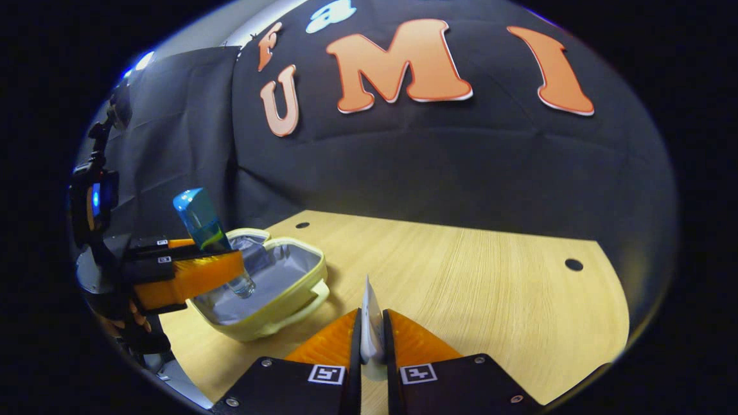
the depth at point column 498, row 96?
29.6 centimeters
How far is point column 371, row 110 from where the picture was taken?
47.0 centimeters
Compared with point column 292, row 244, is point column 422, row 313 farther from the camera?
no
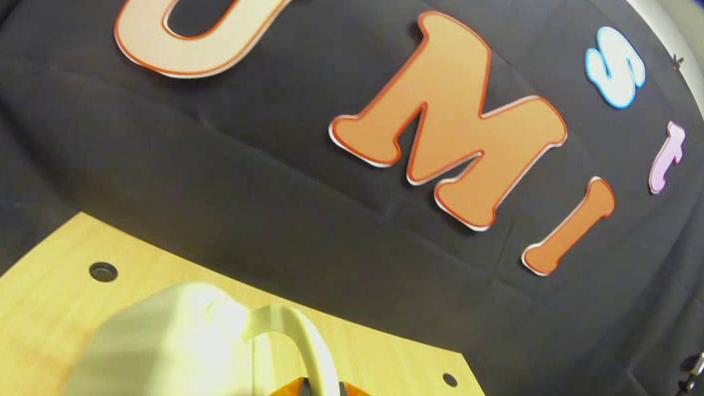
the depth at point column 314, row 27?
45.3 centimeters
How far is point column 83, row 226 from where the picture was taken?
57.9 centimeters
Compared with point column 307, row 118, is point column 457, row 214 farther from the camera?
yes
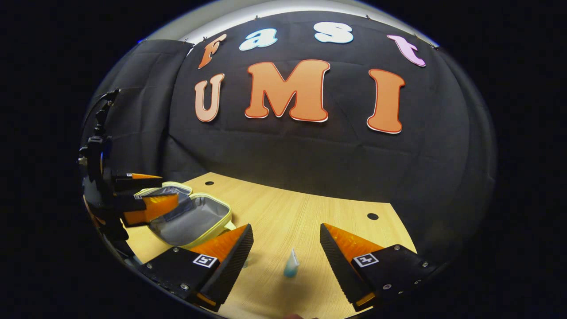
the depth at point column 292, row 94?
47.9 centimeters
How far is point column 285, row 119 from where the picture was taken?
52.9 centimeters
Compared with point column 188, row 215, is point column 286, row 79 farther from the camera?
yes
